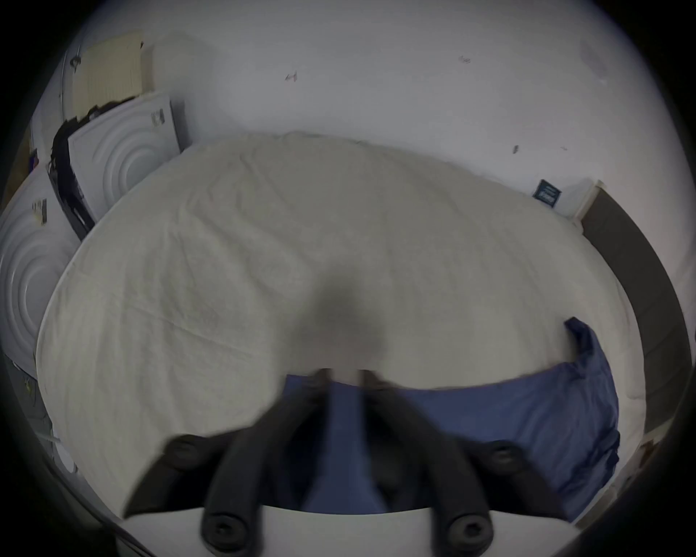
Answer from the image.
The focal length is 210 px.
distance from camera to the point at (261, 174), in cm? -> The depth is 40.8 cm.
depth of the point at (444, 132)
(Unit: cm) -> I'd say 63.5 cm.
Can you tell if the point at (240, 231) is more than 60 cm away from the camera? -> no
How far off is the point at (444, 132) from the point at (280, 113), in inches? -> ~27.0 in
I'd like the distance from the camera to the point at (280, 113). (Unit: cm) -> Around 66.3 cm.
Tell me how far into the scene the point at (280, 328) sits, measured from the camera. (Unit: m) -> 0.202 m.
